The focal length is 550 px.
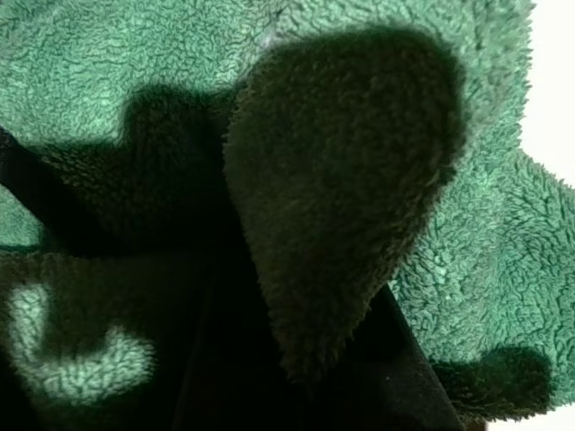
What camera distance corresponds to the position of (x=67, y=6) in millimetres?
123

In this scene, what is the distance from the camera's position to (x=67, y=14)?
121mm

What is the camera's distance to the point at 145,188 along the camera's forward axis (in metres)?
0.118

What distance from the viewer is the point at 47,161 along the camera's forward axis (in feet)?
0.398

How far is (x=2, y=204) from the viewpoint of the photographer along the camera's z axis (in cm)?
12.5

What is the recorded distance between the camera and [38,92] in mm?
121

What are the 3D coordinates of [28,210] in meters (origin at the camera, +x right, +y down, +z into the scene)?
(-0.060, -0.001, 0.123)

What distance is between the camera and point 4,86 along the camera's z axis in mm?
123

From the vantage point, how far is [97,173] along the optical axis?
11.9 centimetres

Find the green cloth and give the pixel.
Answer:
(430,248)
